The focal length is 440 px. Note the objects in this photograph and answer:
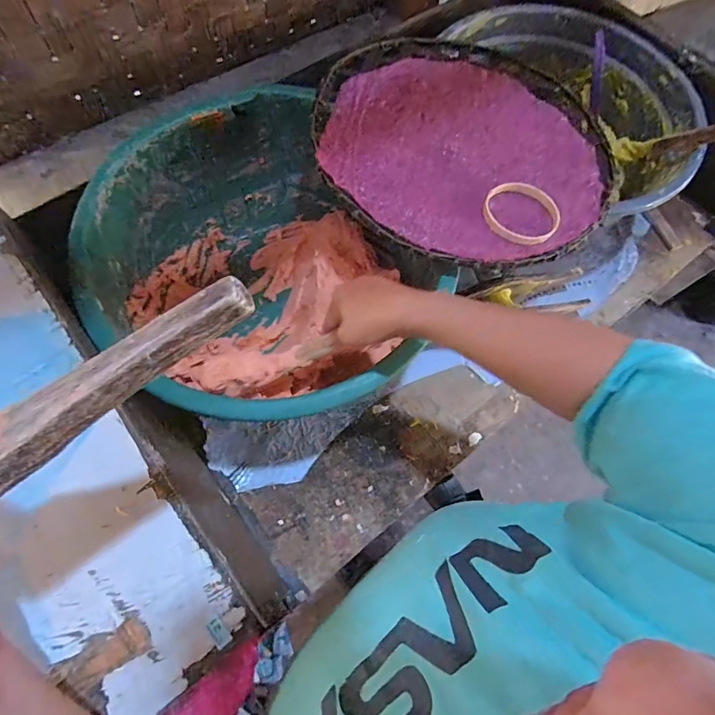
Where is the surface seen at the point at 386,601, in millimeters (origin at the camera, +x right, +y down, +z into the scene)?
(20, 169, 306)

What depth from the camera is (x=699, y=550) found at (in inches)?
7.49

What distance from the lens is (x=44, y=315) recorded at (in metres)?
0.413

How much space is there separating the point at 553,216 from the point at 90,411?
0.526 meters

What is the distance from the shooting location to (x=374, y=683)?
0.261m

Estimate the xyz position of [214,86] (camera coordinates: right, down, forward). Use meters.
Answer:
(-0.238, -0.451, 0.737)

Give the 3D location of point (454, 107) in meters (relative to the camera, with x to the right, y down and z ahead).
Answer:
(0.133, -0.345, 0.609)

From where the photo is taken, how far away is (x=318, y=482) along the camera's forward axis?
0.602 meters

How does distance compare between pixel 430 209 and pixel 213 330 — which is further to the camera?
pixel 430 209

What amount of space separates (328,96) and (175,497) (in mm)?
508

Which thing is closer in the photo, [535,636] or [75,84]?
[535,636]

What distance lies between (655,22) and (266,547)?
56.57 inches

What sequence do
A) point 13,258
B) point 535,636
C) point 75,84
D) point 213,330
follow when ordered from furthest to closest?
point 75,84 → point 13,258 → point 535,636 → point 213,330

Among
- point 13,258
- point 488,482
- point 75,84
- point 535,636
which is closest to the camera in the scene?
point 535,636

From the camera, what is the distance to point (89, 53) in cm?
59.6

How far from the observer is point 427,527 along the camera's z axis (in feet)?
1.159

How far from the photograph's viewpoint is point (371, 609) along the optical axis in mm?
311

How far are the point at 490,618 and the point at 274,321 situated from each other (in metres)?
0.529

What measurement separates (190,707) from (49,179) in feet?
2.303

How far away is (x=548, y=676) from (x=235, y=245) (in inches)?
26.78

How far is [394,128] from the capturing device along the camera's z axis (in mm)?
575

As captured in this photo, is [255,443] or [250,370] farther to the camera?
[255,443]

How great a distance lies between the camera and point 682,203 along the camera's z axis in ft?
2.606
